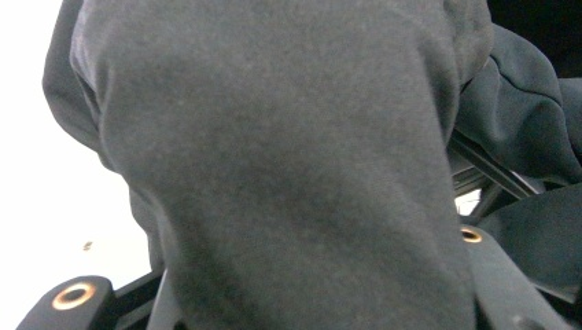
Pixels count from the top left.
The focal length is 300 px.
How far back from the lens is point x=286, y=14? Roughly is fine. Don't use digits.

sixty-six millimetres

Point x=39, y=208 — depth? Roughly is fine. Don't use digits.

two hundred twenty-six millimetres

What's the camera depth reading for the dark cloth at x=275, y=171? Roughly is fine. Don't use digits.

fifty-nine millimetres

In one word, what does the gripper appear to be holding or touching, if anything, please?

Fabric

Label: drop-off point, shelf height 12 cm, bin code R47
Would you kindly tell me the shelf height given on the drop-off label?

12 cm

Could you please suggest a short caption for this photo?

Dark grey fabric up close

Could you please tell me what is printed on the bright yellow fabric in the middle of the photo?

The fabric in the middle is actually dark grey rather than bright yellow, and no print is visible on it.

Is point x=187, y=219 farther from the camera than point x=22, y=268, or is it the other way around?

point x=22, y=268

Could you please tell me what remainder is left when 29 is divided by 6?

Dividing 29 by 6 leaves a remainder of 5.

